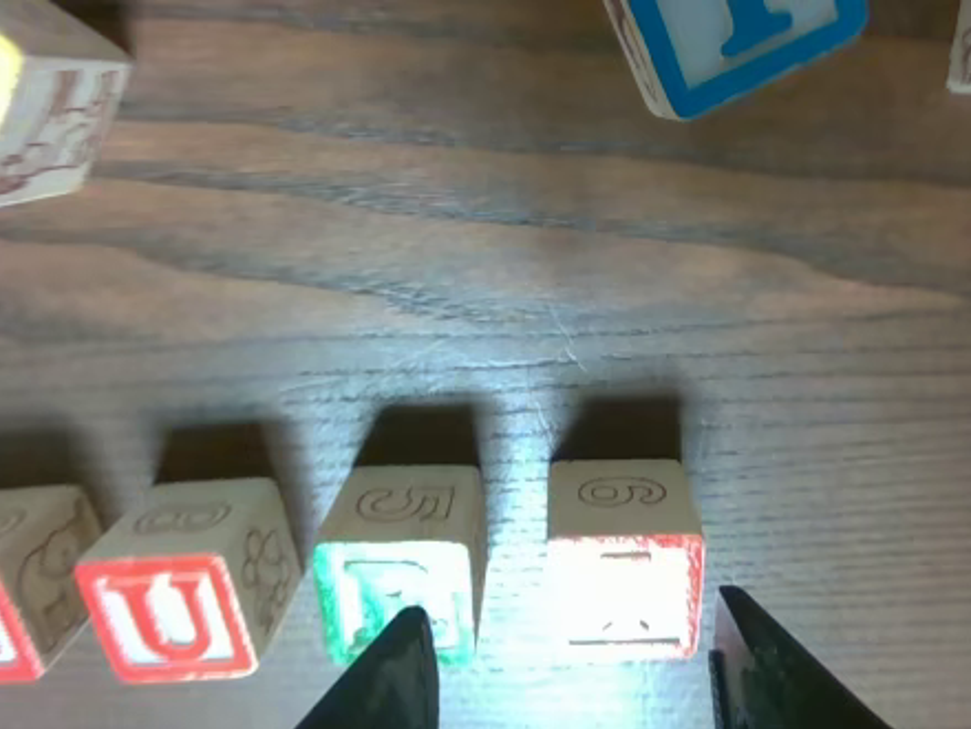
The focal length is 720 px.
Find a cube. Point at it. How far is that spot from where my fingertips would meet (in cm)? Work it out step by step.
Where the fingertips would meet: at (552, 657), depth ≈ 9.5 cm
Cube: at (190, 573), depth ≈ 13.7 cm
Forward = object depth − fingertip depth = 13.7 − 9.5 = 4.2 cm
Right of the fingertips ≈ -7.0 cm
Down from the fingertips ≈ 0.0 cm
Distance = √(forward² + right² + down²) = √(4.2² + (-7.0)² + 0.0²) = 8.2 cm
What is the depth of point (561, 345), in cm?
15.1
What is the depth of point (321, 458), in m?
0.161
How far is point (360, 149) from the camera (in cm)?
13.5
